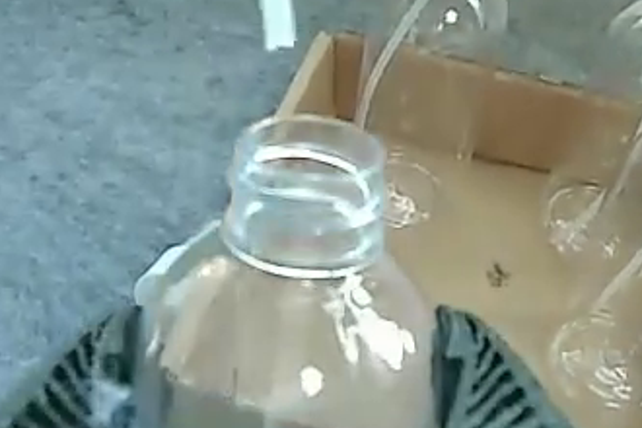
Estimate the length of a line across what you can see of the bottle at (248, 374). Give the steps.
Actual span ≈ 3.8 cm
Endpoints: (139, 374), (430, 374)
Span in the image = 430 - 139 = 291 px
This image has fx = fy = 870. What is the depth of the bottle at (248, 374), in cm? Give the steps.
Depth = focal length × actual span / span in the image = 870 × 3.8 / 291 = 11.4 cm
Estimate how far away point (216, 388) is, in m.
0.109
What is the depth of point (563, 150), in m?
0.326
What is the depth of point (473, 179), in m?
0.330
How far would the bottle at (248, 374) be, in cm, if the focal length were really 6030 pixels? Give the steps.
Depth = focal length × actual span / span in the image = 6030 × 3.8 / 291 = 78.7 cm
